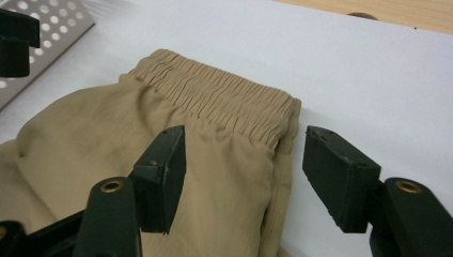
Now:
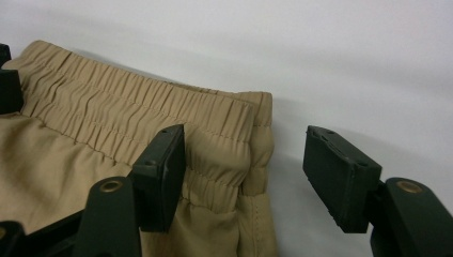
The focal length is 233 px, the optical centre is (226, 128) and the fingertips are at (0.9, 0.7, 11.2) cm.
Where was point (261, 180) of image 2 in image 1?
[289, 146]
